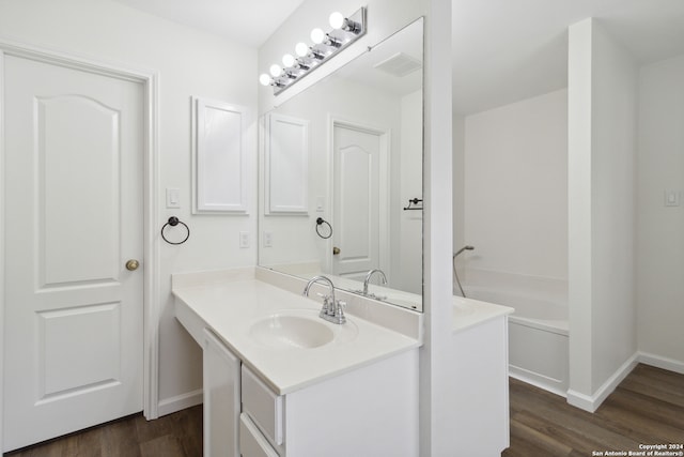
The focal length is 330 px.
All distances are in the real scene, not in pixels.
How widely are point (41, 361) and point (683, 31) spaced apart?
4.21 m

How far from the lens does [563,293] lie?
9.68ft

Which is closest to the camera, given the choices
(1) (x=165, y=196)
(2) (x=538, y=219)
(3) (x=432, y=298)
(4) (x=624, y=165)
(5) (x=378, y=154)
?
(3) (x=432, y=298)

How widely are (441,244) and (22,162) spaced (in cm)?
201

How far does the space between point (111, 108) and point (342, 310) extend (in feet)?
5.56

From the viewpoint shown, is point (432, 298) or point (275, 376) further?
point (432, 298)

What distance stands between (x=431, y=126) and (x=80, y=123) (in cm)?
180

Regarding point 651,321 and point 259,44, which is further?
point 651,321

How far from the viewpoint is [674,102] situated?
8.21ft

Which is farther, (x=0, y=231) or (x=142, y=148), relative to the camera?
(x=142, y=148)

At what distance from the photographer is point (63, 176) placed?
5.65ft

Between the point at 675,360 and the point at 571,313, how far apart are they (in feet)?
4.37

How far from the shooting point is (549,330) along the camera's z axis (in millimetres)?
2240

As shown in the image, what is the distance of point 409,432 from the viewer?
1.17 m

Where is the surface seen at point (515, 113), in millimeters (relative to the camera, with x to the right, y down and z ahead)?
(1725, -1136, 3295)

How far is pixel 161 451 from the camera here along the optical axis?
1.66 m

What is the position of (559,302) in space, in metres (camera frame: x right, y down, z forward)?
(1.94, 0.66, 2.96)

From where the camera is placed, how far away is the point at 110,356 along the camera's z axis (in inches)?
73.5

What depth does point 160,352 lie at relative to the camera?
1.97 meters

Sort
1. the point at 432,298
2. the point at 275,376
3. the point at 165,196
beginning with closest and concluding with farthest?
the point at 275,376
the point at 432,298
the point at 165,196

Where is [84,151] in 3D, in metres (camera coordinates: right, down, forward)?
(-1.37, -0.41, 1.77)

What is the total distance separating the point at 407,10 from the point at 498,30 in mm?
1115

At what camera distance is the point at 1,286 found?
5.18ft
